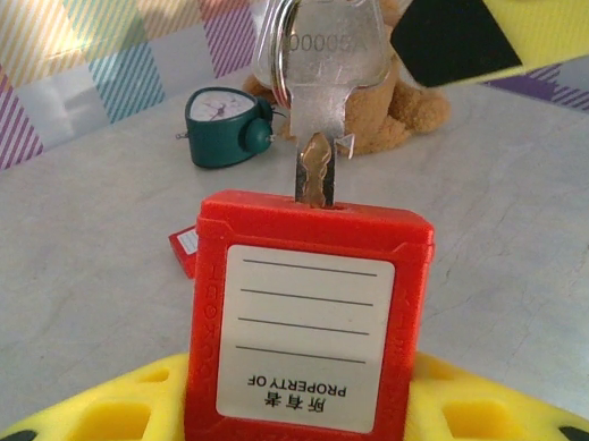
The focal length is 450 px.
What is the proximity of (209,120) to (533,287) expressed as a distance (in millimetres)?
318

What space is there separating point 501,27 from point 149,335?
29.7 cm

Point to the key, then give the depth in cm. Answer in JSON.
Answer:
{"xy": [320, 67], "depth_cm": 7.9}

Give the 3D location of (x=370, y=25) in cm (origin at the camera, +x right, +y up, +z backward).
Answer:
(1.3, 3.4, -7.7)

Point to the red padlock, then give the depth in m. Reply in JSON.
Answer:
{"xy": [309, 328], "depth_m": 0.072}

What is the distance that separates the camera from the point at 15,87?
49.6 cm

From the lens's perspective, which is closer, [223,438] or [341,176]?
[223,438]

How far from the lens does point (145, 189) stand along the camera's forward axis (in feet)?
1.493

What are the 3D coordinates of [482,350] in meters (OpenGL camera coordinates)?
(0.121, -0.084, -0.286)

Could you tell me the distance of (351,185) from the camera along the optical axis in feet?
1.407

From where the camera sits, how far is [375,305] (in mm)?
71

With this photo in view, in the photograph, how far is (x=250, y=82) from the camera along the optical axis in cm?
55.1

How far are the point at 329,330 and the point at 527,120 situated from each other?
50.9 cm

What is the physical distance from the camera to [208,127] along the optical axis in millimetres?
440

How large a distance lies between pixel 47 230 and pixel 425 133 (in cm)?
40.0

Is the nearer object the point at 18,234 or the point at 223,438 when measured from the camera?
the point at 223,438

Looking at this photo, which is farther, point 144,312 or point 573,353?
point 144,312

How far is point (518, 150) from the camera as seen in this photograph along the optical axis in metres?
0.451

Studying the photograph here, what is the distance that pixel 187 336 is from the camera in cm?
31.3
